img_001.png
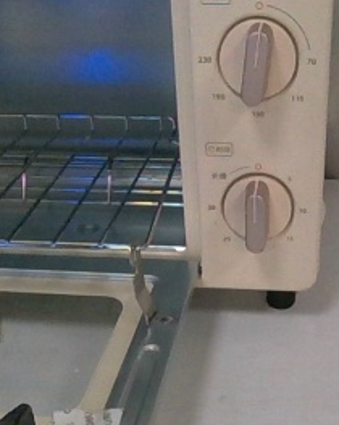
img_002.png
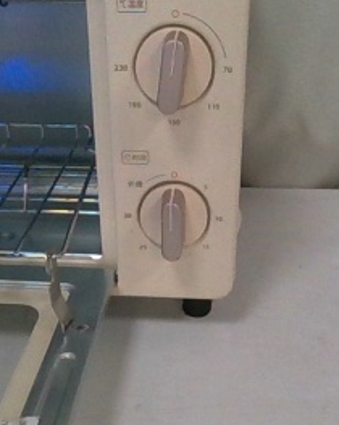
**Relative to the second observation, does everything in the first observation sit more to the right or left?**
right

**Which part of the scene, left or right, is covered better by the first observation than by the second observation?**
left

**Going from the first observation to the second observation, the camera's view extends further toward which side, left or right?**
right

